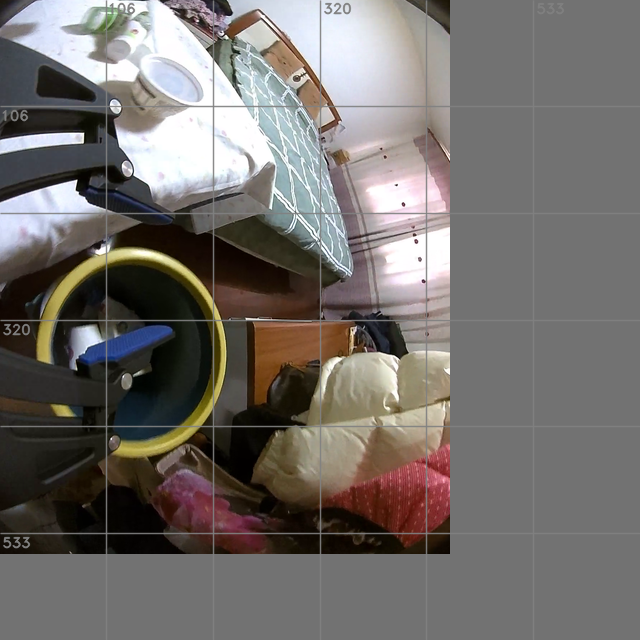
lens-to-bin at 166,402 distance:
0.272 m
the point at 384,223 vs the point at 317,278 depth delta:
0.469 m
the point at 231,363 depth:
0.581 m
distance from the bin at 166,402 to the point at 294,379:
0.430 m
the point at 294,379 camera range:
0.570 m
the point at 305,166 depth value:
1.394 m
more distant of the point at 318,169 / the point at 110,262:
The point at 318,169
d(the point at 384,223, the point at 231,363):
2.893 m
